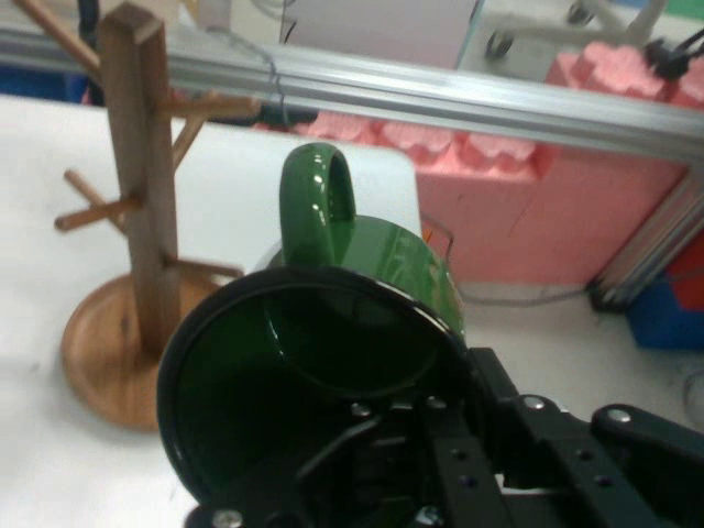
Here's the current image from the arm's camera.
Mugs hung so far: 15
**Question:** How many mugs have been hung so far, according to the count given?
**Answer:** 15 mugs

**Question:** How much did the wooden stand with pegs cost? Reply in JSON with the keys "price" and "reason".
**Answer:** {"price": null, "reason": "The photo doesn't show what the stand cost, so I can't tell."}

**Question:** 70 centimeters: is point (457, 279) farther than that from the camera?
**Answer:** yes

**Question:** What's the distance from my viewpoint to the mug tree located at (144, 188)? Answer in a sentence.
**Answer:** The distance between the camera and the mug tree located at (144, 188) comes out to 37.1 centimeters.

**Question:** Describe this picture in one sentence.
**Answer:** A black gripper is at a shiny green mug with a dark rim, beside a wooden mug tree on a white table, with pink blocks and a metal rail in the background.

**Question:** Quick one: depth of point (70, 420)? Answer in a sentence.
**Answer:** The distance between the lens and point (70, 420) is 51.0 centimeters.

